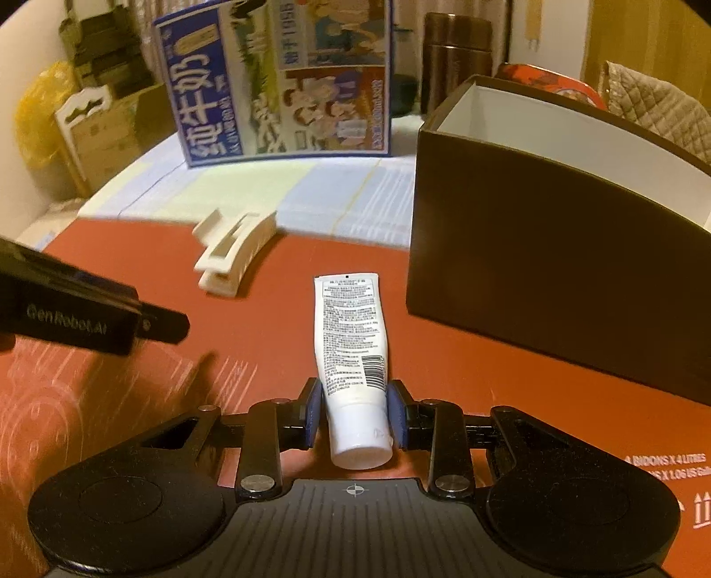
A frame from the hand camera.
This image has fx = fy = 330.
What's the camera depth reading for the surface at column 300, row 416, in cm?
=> 9.9
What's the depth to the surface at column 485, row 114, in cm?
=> 29.6
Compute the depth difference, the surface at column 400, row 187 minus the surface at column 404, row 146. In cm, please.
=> -7.5
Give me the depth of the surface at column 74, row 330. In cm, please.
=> 8.1
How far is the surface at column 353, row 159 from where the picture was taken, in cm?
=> 37.3
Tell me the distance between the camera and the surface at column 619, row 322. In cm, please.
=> 14.2
